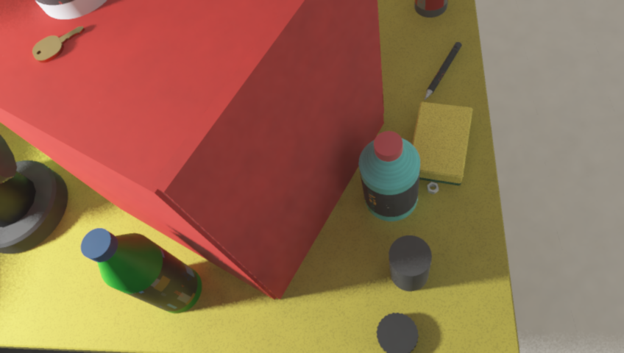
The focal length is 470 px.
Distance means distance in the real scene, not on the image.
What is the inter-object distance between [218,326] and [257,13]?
15.22 inches

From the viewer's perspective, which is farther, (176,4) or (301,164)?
(301,164)

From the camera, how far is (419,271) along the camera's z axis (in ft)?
1.626

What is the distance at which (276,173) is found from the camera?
428 mm

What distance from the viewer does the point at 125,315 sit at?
604 millimetres

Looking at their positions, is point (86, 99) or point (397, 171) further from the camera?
point (397, 171)

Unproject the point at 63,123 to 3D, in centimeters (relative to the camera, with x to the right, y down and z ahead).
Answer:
(-17.8, -3.8, 33.7)

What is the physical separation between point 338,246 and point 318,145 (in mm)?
165

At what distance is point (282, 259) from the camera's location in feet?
1.734

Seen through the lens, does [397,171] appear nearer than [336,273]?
Yes

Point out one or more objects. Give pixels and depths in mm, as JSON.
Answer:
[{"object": "sponge", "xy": [442, 141], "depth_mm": 609}, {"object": "bottle", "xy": [143, 270], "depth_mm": 476}, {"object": "pen", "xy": [443, 69], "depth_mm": 678}, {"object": "cap", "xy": [397, 333], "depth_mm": 525}]

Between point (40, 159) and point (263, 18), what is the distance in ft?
1.848

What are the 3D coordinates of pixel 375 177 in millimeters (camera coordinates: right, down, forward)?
(70, 1, 515)

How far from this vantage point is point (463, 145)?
0.601 meters

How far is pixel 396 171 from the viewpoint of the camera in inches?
19.90

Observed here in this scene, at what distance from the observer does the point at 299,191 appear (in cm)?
49.2

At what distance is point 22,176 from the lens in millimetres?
661

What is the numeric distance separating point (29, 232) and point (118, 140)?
16.72 inches
